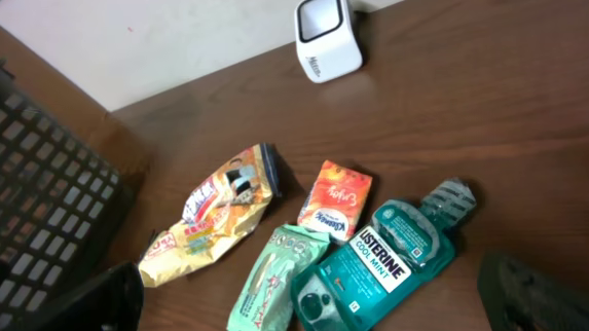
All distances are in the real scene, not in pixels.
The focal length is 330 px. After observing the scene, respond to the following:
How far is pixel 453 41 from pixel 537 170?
21.5 centimetres

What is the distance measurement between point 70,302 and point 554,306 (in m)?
0.100

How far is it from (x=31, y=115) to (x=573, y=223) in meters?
0.624

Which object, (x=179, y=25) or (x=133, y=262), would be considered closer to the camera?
(x=133, y=262)

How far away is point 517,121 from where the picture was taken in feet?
1.004

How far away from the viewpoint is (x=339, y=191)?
323 mm

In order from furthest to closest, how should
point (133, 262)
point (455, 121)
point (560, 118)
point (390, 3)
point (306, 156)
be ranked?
point (390, 3) > point (133, 262) > point (306, 156) > point (455, 121) > point (560, 118)

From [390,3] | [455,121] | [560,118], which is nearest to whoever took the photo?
[560,118]

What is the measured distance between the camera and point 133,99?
0.947 metres

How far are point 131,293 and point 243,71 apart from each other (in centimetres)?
64.2

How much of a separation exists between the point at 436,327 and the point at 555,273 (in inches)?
3.55

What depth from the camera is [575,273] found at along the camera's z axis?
22.1 centimetres

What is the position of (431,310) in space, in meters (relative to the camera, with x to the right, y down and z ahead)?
(0.105, 0.112, 0.254)

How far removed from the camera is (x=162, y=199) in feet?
1.824

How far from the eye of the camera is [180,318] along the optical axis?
0.384 metres

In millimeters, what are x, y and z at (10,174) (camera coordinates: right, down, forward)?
(-376, 12, 446)

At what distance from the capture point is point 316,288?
273mm

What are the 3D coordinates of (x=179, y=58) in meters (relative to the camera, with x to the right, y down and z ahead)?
(-0.264, -0.247, 0.767)

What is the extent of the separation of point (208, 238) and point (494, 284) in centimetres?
35.4

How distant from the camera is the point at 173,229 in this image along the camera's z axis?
1.312 ft

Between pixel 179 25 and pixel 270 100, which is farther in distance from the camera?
pixel 179 25

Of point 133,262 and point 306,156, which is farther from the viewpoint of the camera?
point 133,262

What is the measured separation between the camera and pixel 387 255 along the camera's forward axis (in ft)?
0.853
